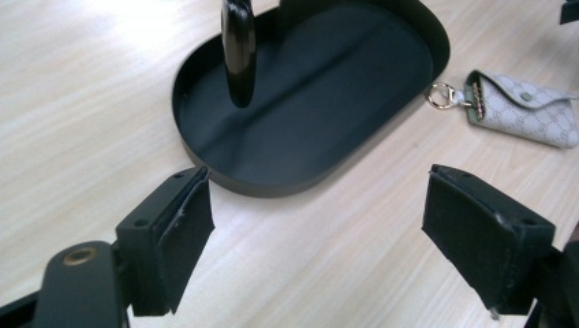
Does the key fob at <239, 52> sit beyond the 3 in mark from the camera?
yes

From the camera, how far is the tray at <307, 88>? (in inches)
11.1

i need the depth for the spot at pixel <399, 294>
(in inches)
8.5

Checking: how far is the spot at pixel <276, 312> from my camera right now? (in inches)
7.8

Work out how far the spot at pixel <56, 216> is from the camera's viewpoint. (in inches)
8.0

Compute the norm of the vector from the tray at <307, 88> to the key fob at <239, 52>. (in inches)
4.7

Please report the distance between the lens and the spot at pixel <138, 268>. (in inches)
2.6

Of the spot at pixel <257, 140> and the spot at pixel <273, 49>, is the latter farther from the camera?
yes

